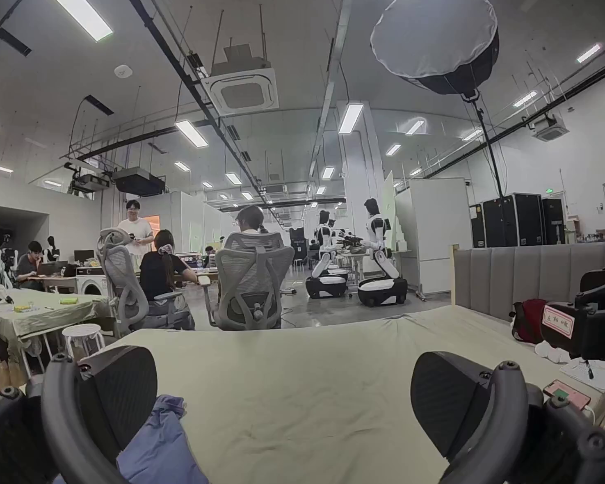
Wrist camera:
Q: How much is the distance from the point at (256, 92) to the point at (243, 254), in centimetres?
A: about 281.5 cm
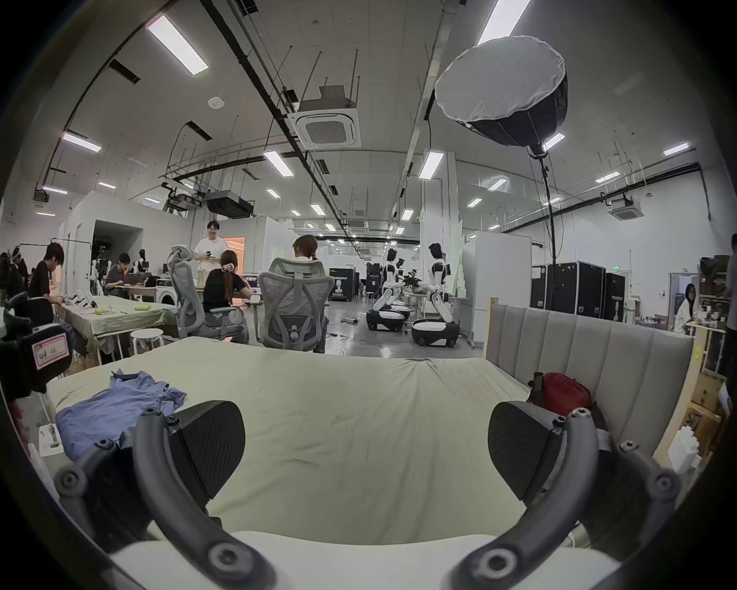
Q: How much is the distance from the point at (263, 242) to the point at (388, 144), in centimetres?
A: about 499.3 cm
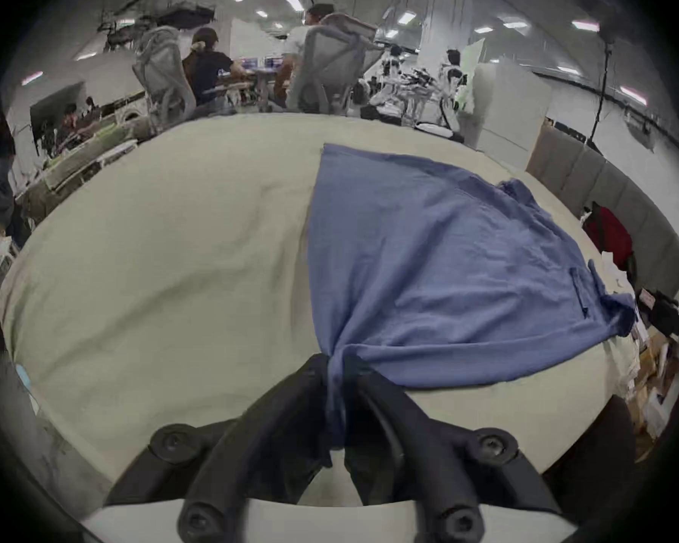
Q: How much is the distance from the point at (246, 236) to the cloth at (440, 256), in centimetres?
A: about 20.0 cm
